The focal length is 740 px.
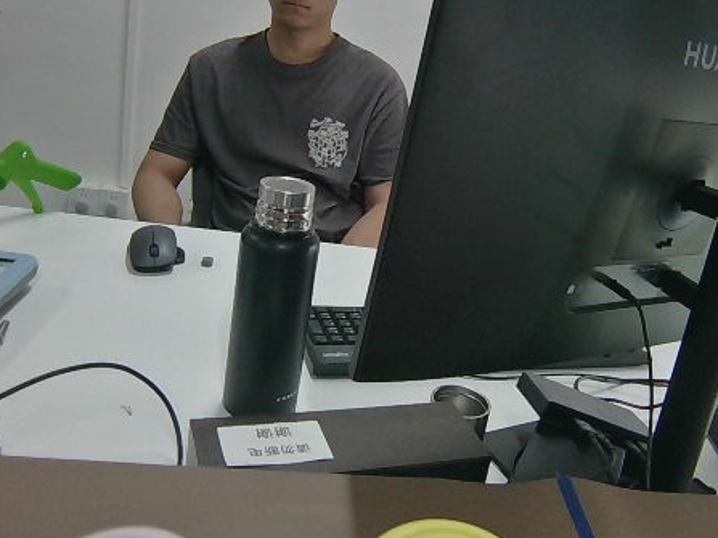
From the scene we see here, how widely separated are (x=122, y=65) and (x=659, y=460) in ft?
6.57

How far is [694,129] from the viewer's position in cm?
56.2

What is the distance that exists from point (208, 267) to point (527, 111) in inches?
24.76

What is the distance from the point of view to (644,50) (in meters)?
0.51

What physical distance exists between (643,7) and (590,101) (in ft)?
0.24

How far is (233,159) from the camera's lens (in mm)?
1485

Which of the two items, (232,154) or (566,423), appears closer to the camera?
(566,423)

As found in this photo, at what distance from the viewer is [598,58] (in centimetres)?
49.1

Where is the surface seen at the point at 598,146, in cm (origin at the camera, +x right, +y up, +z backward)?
(17.4, 8.9, -52.6)

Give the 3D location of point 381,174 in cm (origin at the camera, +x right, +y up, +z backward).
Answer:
(4.5, 18.9, -147.5)

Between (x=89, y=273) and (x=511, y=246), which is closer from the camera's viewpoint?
(x=511, y=246)

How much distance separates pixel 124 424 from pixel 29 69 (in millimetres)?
1819

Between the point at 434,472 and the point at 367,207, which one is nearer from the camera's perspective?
the point at 434,472

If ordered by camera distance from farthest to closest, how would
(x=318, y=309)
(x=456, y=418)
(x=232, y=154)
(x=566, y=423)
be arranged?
(x=232, y=154)
(x=318, y=309)
(x=566, y=423)
(x=456, y=418)

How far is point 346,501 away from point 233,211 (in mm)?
1067

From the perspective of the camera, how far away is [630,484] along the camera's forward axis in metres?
0.65

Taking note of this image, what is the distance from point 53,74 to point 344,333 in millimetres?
1718

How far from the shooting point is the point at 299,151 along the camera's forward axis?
1461 millimetres

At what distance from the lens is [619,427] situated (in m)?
0.70

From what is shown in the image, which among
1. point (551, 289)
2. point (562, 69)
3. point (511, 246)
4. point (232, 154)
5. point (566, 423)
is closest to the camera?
point (562, 69)

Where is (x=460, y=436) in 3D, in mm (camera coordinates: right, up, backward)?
(84, -138, -617)

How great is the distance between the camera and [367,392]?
30.87 inches

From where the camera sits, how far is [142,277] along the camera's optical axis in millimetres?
965
